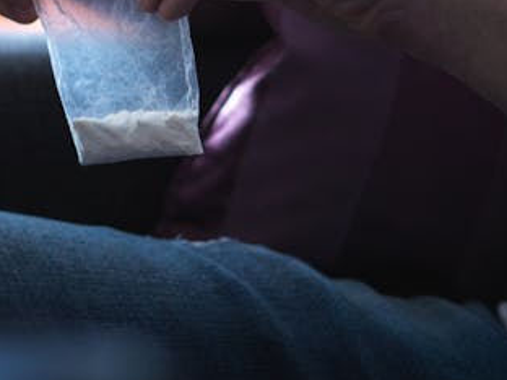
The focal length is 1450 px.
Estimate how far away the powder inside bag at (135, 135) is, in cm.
87.4
